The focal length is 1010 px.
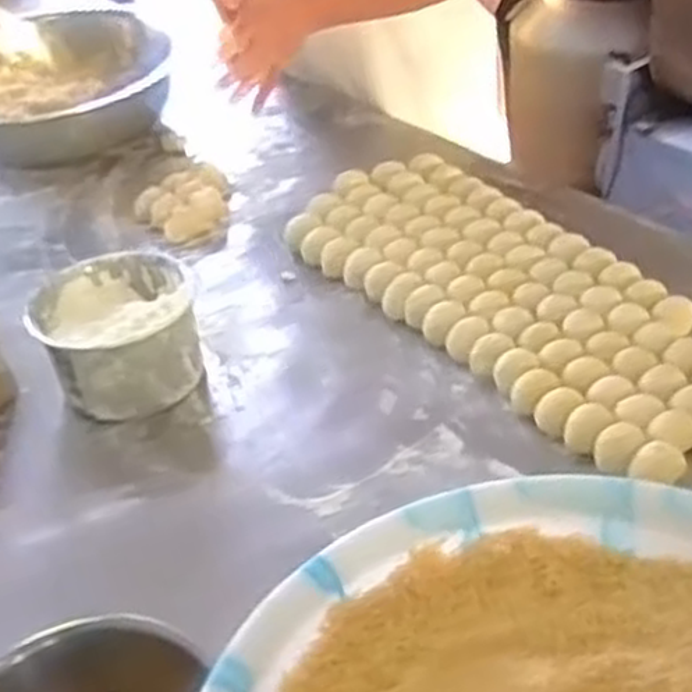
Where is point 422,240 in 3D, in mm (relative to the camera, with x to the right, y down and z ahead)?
(79, -108, 1062)

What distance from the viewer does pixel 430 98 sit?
137.5 centimetres

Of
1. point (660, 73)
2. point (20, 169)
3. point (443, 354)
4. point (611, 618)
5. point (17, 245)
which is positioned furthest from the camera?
point (660, 73)

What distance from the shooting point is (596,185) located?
2.499 meters

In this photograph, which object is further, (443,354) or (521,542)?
(443,354)

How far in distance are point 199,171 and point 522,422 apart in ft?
1.748

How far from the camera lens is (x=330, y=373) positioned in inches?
37.22

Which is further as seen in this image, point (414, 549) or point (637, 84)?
point (637, 84)

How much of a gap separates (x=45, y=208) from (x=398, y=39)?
19.44 inches

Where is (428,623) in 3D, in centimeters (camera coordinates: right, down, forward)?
(4.9, 16.7, 59.8)

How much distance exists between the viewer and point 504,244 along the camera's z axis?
3.410 ft

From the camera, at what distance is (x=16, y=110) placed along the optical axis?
1321 millimetres

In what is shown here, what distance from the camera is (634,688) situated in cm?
54.3

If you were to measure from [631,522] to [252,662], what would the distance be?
24.6 cm

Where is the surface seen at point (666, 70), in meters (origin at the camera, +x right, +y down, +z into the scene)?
(0.684, -0.585, 2.212)

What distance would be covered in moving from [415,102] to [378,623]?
922 millimetres

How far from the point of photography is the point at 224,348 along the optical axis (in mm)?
996

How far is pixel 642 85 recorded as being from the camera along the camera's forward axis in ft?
7.499

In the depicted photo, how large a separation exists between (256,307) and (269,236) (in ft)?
0.442

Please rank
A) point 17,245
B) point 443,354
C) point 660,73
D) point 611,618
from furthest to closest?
point 660,73, point 17,245, point 443,354, point 611,618

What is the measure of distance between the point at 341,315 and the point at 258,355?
99 mm

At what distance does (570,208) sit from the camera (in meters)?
1.114

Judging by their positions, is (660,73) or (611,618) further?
(660,73)
